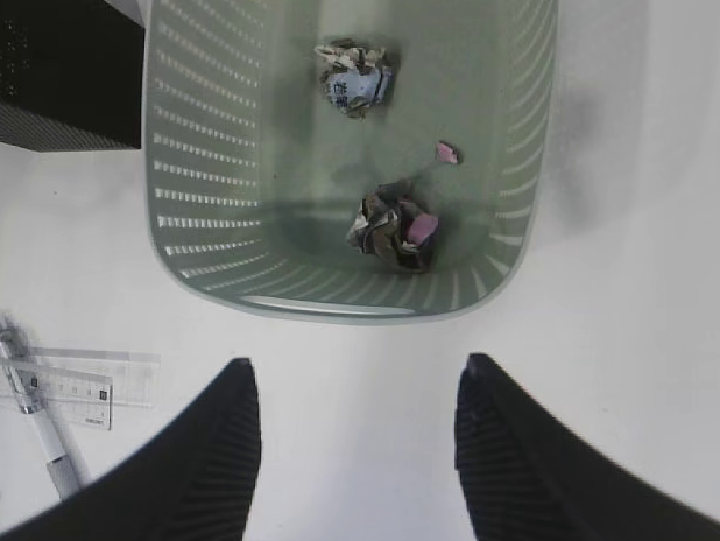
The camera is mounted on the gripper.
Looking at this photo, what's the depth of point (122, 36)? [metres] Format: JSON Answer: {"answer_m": 0.310}
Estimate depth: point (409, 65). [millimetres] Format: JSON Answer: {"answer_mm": 294}
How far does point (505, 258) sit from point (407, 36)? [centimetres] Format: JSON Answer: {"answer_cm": 14.1}
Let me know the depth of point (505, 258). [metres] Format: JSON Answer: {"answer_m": 0.222}
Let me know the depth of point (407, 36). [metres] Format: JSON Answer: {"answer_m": 0.294}
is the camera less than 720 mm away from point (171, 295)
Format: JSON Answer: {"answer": true}
